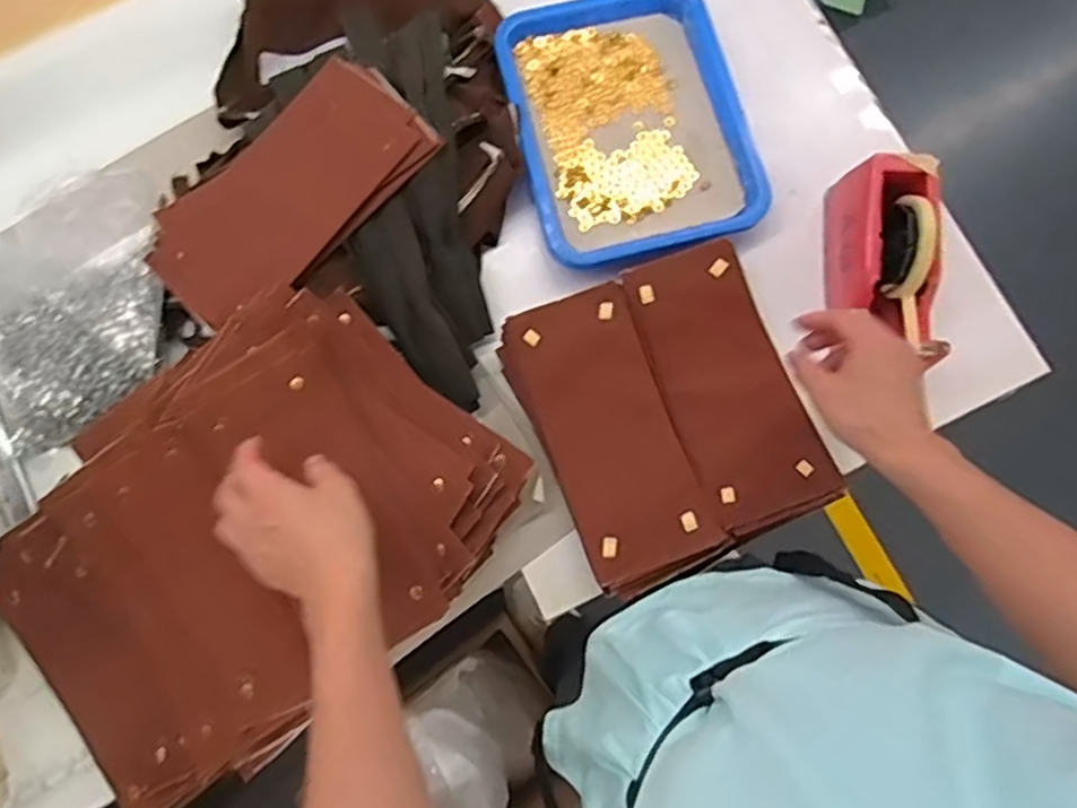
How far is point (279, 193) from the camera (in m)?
0.696
